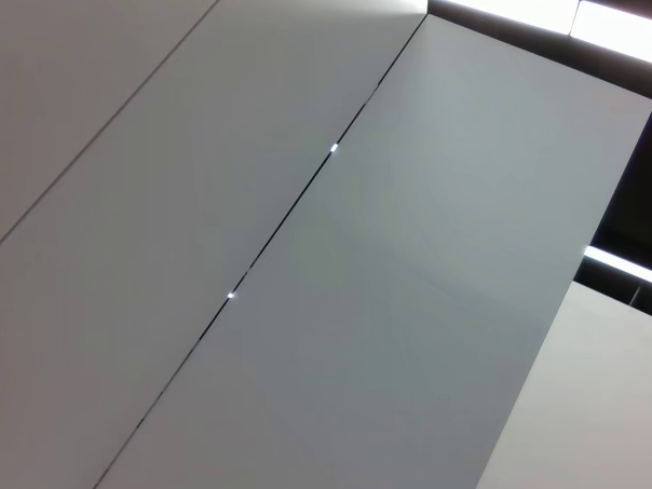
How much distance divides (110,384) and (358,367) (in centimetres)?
30.8

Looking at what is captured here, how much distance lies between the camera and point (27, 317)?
0.572 m

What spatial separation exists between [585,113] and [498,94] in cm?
13.4

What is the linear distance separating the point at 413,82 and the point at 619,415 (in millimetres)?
2010

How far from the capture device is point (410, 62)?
1.078 meters

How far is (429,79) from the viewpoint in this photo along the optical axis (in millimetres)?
1062

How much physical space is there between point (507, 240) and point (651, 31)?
1.826 meters

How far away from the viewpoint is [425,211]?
3.140ft

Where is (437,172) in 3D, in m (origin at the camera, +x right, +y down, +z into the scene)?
(0.167, -0.108, 0.985)

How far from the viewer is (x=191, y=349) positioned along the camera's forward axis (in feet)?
2.887

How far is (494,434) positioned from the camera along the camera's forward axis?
32.20 inches

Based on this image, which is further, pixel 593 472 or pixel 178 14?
pixel 593 472

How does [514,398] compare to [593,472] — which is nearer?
[514,398]

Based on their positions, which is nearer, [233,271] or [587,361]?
[233,271]

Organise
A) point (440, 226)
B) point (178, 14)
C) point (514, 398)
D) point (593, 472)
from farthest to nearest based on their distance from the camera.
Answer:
point (593, 472) > point (440, 226) > point (514, 398) > point (178, 14)

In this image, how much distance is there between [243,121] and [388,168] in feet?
1.002

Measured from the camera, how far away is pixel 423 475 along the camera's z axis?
2.622 feet

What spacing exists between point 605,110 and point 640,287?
266.7 centimetres

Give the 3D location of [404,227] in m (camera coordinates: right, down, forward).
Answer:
(0.113, -0.025, 0.947)

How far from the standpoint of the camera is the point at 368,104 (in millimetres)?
1038

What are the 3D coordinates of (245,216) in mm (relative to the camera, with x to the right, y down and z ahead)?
(-105, -37, 856)

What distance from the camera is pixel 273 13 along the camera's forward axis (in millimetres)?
713

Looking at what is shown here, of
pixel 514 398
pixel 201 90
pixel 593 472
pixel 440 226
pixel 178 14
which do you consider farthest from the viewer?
pixel 593 472
